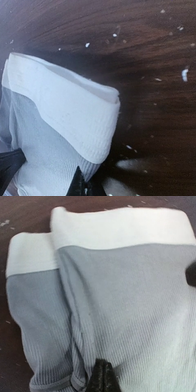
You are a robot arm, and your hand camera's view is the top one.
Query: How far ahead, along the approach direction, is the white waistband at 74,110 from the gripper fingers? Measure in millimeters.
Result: 21 millimeters
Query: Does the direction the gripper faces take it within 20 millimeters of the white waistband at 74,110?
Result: No
